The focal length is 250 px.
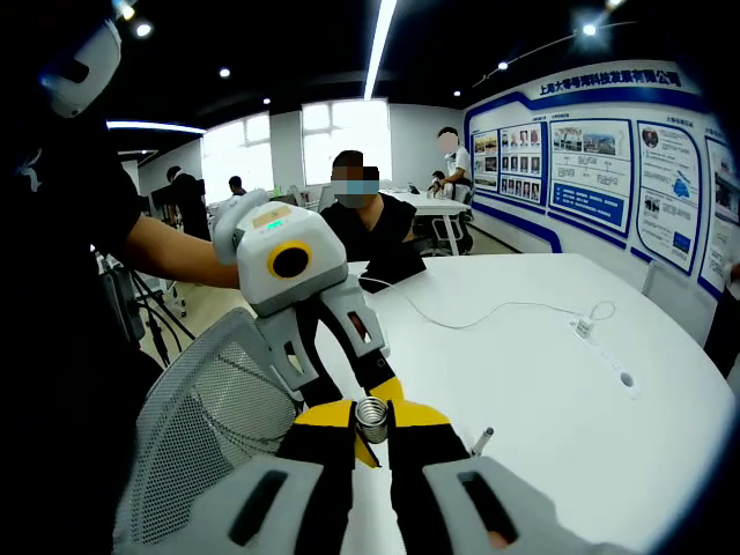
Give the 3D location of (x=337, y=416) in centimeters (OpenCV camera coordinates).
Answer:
(-1.5, 5.2, 8.6)

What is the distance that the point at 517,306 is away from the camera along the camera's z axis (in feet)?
1.75

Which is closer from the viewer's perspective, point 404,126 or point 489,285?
point 489,285

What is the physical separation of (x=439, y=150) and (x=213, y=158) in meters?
4.66

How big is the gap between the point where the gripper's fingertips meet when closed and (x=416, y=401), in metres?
0.24

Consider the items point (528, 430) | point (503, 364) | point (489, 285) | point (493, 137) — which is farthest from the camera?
point (493, 137)

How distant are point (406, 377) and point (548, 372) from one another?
0.857 ft

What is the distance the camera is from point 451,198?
265.9cm

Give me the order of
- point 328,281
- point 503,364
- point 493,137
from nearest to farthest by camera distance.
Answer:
point 328,281 < point 503,364 < point 493,137

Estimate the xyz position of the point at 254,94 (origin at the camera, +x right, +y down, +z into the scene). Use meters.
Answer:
(-2.146, -3.450, 2.965)

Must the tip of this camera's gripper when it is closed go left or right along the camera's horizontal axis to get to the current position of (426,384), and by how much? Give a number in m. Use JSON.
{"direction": "right", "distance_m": 0.077}

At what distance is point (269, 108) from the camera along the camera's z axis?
3.51 meters

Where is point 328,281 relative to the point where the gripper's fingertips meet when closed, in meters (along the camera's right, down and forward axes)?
(-0.036, -0.065, 0.046)

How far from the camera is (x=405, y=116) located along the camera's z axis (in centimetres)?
379.8

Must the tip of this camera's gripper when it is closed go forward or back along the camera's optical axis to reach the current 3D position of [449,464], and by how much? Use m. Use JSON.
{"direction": "back", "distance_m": 0.074}

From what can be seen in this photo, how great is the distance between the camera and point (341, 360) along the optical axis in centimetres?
41.6

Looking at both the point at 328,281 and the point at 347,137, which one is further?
the point at 347,137

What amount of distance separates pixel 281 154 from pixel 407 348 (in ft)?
15.69

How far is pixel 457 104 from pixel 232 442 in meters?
5.44

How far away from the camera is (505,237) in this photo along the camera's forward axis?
3.34 meters

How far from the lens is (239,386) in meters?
0.27

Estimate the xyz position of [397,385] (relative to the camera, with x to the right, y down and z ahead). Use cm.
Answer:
(1.5, 6.4, 14.6)

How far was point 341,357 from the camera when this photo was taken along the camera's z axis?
0.42 m

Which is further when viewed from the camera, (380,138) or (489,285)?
(380,138)

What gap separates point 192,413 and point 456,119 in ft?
17.49

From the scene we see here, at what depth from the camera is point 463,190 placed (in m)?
2.46

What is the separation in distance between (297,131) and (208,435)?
194.11 inches
